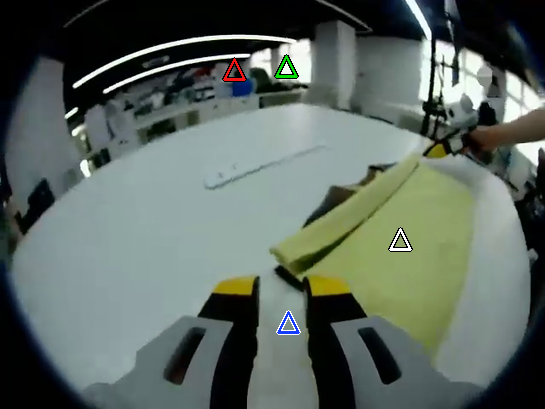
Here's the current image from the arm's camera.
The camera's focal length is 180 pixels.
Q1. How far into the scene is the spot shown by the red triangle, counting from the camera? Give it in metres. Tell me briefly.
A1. 4.646m.

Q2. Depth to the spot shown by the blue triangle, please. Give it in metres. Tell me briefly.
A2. Somewhere near 0.117m.

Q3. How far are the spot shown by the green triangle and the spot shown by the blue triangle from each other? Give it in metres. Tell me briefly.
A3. Around 5.766m, point to point.

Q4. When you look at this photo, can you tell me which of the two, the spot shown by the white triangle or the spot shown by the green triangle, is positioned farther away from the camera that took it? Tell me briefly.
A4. I think the spot shown by the green triangle.

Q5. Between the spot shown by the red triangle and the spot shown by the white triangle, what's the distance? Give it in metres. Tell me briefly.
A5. About 6.404m.

